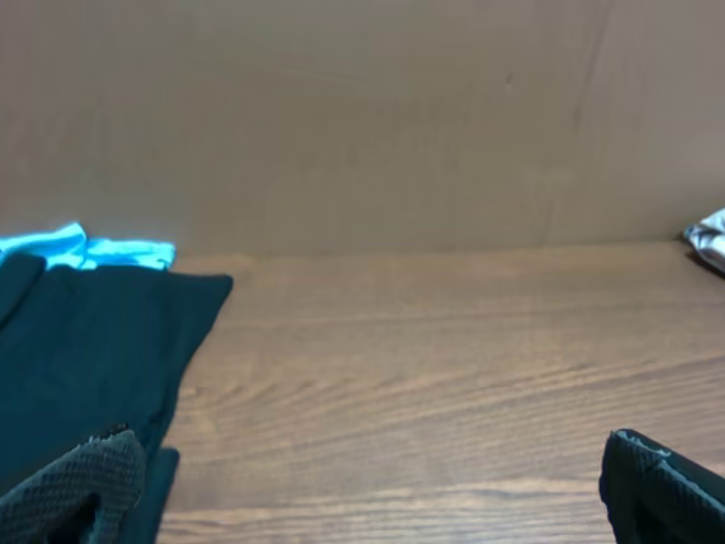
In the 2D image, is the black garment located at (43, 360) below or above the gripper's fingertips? Above.
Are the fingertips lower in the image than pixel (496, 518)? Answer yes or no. No.
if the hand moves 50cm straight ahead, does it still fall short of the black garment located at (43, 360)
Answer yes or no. No.
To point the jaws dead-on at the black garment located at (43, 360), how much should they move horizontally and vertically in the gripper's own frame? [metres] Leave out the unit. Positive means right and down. (-0.289, 0.185)
